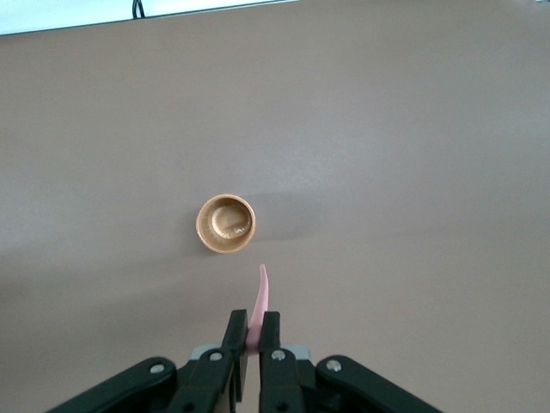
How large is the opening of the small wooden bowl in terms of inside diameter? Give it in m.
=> 0.074 m
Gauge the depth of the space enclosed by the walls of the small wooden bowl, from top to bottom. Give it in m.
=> 0.105 m
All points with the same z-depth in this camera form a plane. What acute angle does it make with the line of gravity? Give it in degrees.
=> 87°
